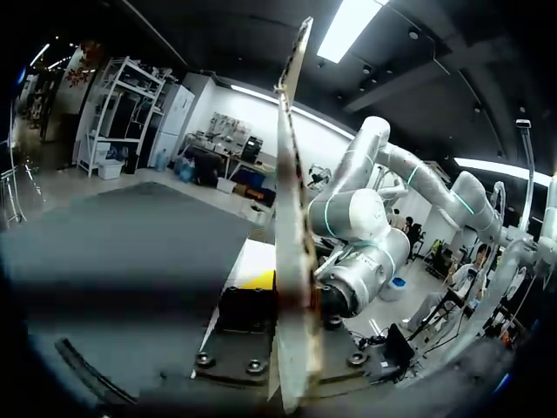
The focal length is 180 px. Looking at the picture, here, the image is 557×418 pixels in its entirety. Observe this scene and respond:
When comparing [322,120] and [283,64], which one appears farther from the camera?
[322,120]

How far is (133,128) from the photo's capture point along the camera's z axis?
2.325m

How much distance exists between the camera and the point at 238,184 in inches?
166.04

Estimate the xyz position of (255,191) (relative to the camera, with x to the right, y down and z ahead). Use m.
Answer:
(-0.592, -0.319, 4.398)

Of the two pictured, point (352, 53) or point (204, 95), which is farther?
point (204, 95)

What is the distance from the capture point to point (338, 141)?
15.455ft

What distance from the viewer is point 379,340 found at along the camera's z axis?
3.486 ft

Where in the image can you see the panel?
(291, 174)

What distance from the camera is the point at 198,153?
407.7 centimetres

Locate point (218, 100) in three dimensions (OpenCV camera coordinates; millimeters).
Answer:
(-1740, -2915, 4367)

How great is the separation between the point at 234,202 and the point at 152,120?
2491mm

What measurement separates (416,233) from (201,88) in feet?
18.784

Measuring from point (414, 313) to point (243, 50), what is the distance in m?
6.017

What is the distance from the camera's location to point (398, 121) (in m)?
3.535

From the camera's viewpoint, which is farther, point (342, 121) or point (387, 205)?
point (342, 121)

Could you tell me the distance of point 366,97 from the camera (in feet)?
9.425

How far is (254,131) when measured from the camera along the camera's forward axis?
4587mm

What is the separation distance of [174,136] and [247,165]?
1.958 meters
